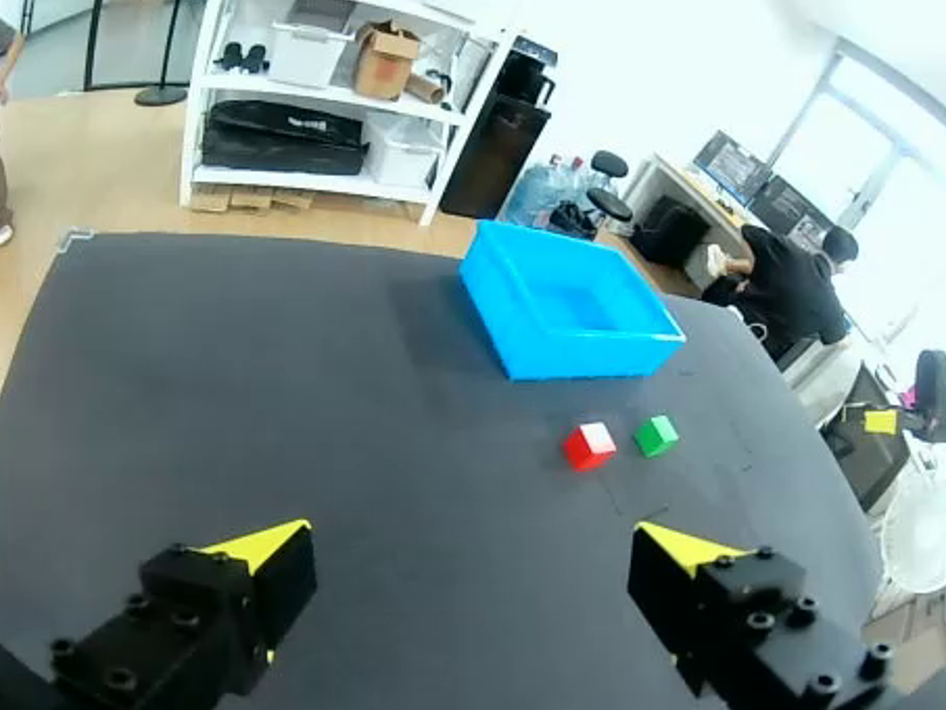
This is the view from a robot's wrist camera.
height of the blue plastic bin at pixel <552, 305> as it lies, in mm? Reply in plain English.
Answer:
I'd say 70 millimeters.
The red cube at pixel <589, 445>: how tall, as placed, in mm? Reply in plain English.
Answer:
It's 25 millimeters tall.
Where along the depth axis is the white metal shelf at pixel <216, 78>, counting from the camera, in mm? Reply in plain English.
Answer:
Its depth is about 1080 millimeters.
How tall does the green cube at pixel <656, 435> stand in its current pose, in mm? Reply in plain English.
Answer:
I'd say 27 millimeters.
